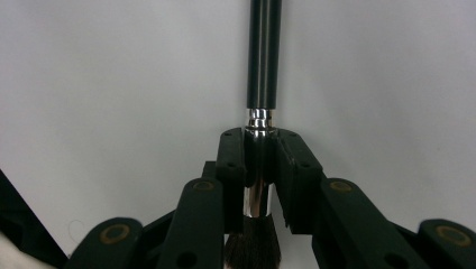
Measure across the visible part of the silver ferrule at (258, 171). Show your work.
Physical size ≈ 3.9 cm
Endpoints: (256, 217), (261, 109)
Size in the image = √((261 - 256)² + (217 - 109)²) = 108 px
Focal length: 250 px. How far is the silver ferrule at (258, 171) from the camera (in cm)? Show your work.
Depth = focal length × physical size / size in the image = 250 × 3.9 / 108 = 9.0 cm
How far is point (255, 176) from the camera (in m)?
0.088
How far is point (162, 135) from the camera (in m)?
0.112
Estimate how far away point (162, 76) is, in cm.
10.7
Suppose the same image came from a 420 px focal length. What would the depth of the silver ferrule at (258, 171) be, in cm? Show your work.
Depth = focal length × physical size / size in the image = 420 × 3.9 / 108 = 15.2 cm
